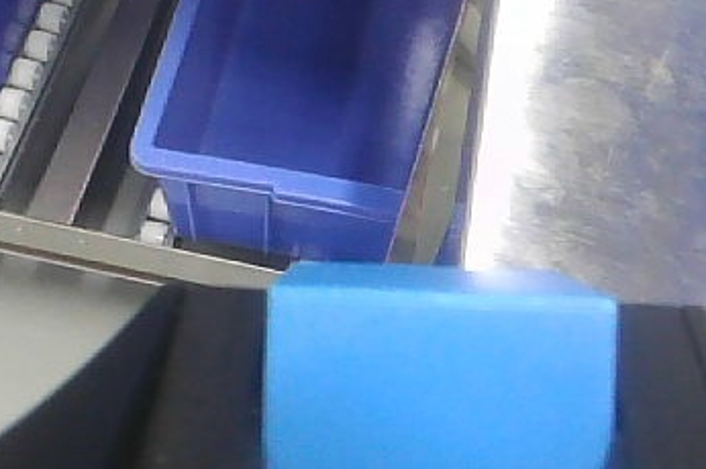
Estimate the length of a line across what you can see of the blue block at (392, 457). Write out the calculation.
Actual span ~ 3.2 cm
Opposite edges: (267, 454), (603, 464)
Span in pixels = sqrt((603 - 267)**2 + (464 - 454)**2) = 336 px
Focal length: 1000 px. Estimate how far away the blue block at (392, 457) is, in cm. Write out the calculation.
Depth = focal length * actual span / span in pixels = 1000 * 3.2 / 336 = 9.5 cm
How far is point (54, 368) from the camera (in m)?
1.04
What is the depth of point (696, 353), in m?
0.11
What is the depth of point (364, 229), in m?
0.79
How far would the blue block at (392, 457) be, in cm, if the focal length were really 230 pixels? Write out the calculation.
Depth = focal length * actual span / span in pixels = 230 * 3.2 / 336 = 2.2 cm
